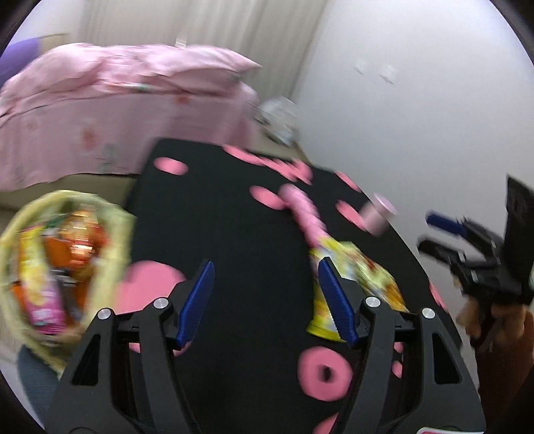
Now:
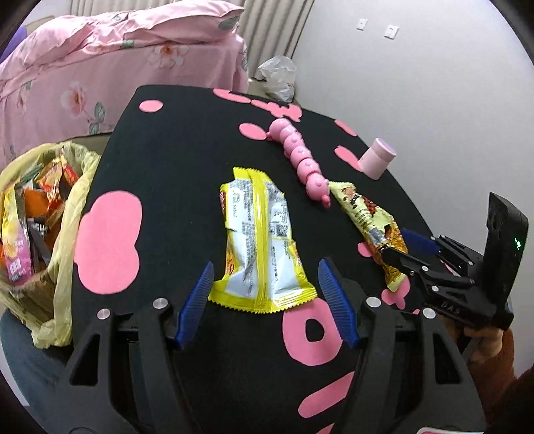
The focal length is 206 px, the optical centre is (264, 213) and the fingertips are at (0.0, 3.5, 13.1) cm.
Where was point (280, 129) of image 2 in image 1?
[291, 198]
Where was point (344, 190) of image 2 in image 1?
[348, 252]
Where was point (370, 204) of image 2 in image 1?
[371, 263]
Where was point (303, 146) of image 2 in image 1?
[312, 214]
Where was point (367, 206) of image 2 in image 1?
[369, 265]
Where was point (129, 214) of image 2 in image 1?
[164, 286]
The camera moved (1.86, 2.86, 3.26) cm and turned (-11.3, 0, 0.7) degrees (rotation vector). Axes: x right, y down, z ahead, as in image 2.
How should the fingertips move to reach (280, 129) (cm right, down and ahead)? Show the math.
Match in image 1: (291, 198)
Lens distortion: too large to triangulate
Depth ≈ 26.0 cm
Right of the camera ≈ 2.2 cm
Down from the camera ≈ -11.2 cm
From the fingertips = (right, down, depth) - fingertips = (2.2, -11.2, 26.0) - (0.0, 3.5, 13.1) = (2.2, -14.7, 12.9) cm
Would closing now pinch that exact spot? no
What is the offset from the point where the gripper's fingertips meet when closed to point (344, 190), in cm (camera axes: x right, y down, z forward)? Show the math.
Match in image 1: (348, 252)
Lens distortion: too large to triangulate
Depth ≈ 24.2 cm
Right of the camera ≈ 10.0 cm
Down from the camera ≈ -2.8 cm
From the fingertips = (right, down, depth) - fingertips = (10.0, -2.8, 24.2) - (0.0, 3.5, 13.1) = (10.0, -6.3, 11.1) cm
Would closing now pinch that exact spot? no
